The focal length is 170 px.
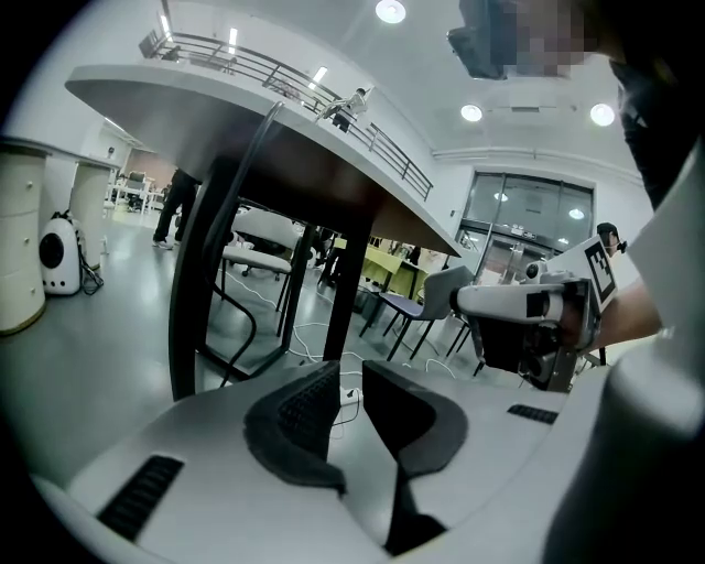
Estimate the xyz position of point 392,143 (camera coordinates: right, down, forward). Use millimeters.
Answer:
(1018, -3444, 3394)

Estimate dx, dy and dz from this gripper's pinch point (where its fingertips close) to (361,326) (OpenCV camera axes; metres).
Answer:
(0.088, 0.384, 1.462)

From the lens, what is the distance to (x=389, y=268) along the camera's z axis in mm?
1544

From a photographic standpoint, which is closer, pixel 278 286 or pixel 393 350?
pixel 393 350

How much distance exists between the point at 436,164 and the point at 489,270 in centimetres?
384.3

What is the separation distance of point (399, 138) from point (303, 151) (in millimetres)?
5167

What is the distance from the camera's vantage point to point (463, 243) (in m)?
4.114

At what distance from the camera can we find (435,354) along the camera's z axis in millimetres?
1489

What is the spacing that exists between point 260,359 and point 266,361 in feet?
0.312

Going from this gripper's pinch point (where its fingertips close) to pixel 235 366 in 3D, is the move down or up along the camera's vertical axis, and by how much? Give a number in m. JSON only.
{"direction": "down", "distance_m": 0.302}

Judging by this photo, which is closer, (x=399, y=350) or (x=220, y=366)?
(x=220, y=366)

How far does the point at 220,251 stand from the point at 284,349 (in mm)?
597

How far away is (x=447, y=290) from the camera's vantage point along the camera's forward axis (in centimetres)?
92.8

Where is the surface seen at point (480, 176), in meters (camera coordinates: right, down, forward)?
(3.877, -3.155, 3.767)

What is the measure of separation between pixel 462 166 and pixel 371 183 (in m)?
6.030

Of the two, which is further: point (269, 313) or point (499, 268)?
point (499, 268)

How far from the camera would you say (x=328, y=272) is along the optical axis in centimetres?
243.3

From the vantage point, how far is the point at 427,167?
4.389 metres

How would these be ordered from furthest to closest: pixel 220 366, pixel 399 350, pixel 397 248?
pixel 397 248
pixel 399 350
pixel 220 366

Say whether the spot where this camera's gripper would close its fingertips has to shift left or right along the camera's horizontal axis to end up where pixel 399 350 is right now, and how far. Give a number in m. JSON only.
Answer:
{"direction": "right", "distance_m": 0.400}

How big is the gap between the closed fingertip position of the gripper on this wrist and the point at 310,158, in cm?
19.4

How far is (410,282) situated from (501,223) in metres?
3.790

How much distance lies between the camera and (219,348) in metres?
0.656

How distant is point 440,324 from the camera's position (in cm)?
265.2

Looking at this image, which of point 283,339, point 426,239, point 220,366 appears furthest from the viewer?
point 283,339

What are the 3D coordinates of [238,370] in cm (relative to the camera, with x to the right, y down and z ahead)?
(-47.0, 37.1, 56.3)

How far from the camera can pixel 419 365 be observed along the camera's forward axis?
1.208m
